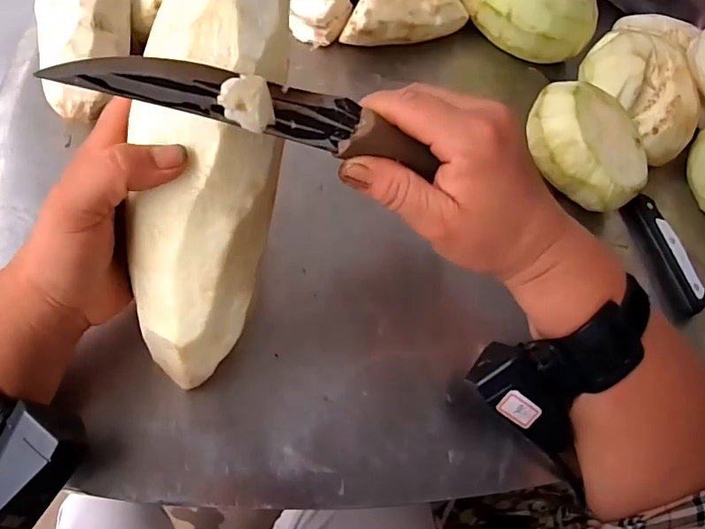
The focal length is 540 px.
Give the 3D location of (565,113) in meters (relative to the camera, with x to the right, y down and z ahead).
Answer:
(0.154, -0.100, 0.350)

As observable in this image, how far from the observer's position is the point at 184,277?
22.9cm

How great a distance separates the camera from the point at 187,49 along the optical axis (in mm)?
209

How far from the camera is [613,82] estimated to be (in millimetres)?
396

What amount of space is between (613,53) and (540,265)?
266mm

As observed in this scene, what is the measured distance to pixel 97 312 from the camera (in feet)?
0.775

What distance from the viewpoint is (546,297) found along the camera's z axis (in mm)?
254

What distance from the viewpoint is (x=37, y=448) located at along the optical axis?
184 mm

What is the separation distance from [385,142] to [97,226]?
131 millimetres

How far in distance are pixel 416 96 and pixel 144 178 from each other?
0.126 m

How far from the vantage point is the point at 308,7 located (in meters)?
0.403

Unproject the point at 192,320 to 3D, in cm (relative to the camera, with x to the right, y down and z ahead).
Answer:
(-7.2, 2.6, 23.7)

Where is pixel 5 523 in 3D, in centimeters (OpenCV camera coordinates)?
(-14.6, 12.3, 18.5)

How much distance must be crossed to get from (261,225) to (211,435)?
116 millimetres

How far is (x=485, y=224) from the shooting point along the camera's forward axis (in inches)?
9.25

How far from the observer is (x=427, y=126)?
0.769 ft

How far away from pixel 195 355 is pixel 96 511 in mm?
419
